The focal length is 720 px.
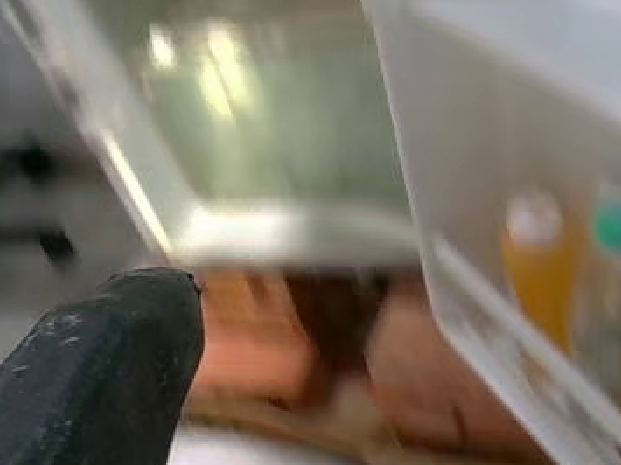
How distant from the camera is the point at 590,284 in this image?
1.436ft

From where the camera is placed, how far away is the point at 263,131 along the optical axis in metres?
0.83

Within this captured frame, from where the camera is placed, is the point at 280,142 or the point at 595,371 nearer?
the point at 595,371

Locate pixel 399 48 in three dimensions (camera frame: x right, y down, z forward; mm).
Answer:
(57, -116, 451)

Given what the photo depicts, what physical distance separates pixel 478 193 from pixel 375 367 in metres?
0.31

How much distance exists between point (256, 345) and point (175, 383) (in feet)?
2.84

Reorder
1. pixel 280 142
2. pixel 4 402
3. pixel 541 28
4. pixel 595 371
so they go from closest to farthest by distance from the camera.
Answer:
pixel 4 402
pixel 541 28
pixel 595 371
pixel 280 142

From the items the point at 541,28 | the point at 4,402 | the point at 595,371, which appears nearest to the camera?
the point at 4,402

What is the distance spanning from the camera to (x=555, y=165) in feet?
1.49

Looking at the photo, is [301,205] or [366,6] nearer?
[366,6]

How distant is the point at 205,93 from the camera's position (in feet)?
2.67

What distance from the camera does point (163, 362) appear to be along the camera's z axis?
8.6cm

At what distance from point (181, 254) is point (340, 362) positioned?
25.7cm

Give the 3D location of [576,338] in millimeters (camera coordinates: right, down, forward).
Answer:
(174, 69, 450)

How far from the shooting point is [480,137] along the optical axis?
50.0 centimetres

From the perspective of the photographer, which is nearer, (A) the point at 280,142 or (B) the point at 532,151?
(B) the point at 532,151

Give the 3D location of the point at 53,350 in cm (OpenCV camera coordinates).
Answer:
(-2.5, 1.2, 7.2)

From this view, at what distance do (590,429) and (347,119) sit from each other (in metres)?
0.44

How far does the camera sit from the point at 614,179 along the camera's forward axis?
15.96 inches

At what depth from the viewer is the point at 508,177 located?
50.5 centimetres

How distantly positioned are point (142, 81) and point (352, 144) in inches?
9.60

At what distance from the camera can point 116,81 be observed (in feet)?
2.68

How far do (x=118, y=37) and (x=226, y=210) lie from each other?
230 mm
